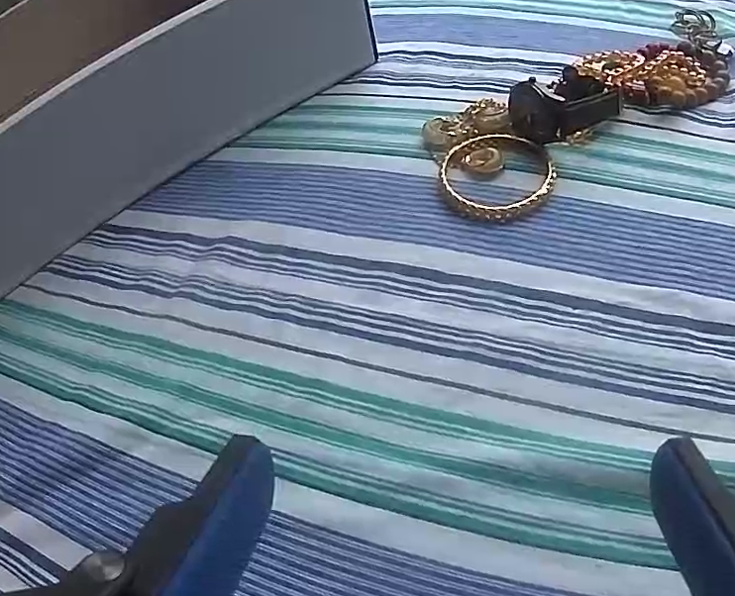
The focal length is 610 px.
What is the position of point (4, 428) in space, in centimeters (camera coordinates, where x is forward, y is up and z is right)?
(29.7, -7.4, -20.9)

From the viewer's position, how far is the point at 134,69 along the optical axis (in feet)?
1.10

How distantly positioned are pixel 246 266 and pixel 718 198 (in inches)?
10.47

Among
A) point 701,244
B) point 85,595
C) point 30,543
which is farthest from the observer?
point 701,244

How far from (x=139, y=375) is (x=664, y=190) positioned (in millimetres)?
300

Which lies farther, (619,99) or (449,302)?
(619,99)

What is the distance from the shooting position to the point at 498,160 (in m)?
0.34

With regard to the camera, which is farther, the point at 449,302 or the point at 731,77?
the point at 731,77

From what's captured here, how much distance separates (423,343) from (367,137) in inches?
6.47

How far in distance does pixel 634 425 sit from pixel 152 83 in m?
0.33

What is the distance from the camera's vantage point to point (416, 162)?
1.177 feet

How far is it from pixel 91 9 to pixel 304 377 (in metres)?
0.51

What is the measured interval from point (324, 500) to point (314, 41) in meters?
0.30

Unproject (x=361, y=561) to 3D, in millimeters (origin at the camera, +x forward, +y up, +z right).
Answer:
(222, -103, -5)

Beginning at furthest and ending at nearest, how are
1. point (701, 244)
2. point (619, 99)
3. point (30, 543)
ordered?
1. point (619, 99)
2. point (701, 244)
3. point (30, 543)

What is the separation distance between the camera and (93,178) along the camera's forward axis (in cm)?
36.3

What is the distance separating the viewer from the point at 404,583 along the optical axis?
0.21 m

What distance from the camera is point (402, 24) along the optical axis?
1.551ft

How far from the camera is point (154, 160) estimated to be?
38.3 centimetres

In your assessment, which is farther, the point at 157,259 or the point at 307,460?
the point at 157,259

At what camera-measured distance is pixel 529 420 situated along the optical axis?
244mm

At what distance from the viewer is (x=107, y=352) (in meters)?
0.32

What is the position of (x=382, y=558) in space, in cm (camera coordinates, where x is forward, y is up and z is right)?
(22.1, -10.1, 0.3)
